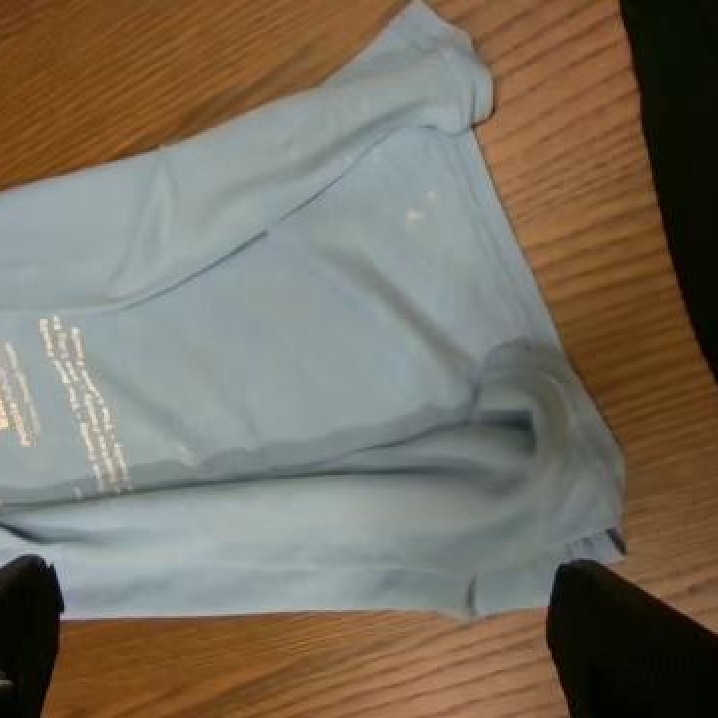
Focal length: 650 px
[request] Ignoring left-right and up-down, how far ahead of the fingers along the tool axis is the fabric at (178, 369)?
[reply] about 235mm
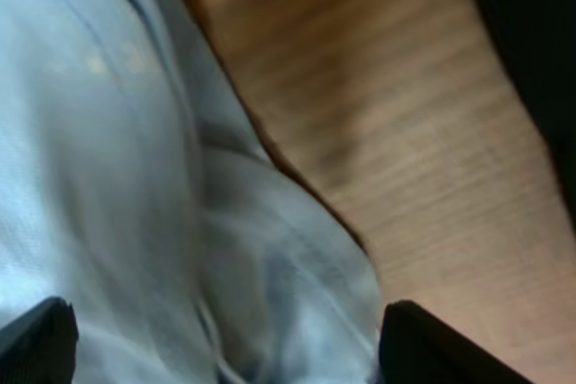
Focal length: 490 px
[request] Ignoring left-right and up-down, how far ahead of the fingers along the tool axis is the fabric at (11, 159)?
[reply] about 27mm
